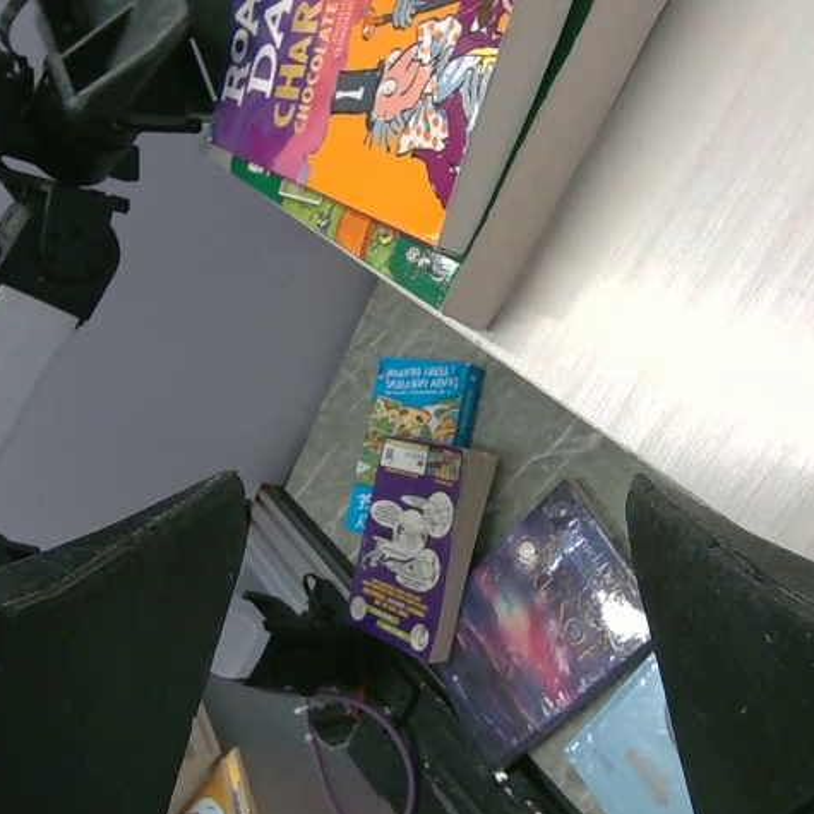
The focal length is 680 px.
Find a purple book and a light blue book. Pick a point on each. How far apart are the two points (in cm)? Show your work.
Purple book: pixel (432, 487), depth ≈ 64.8 cm
Light blue book: pixel (622, 753), depth ≈ 51.5 cm
Gap across the image ≈ 24.3 cm
Depth gap = 64.8 - 51.5 = 13.3 cm
Straight-line distance = sqrt(gap across the image^2 + depth gap^2) = sqrt(24.3^2 + 13.3^2) = 27.7 cm
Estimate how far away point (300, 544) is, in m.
0.841
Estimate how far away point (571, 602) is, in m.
0.553
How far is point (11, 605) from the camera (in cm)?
7.6
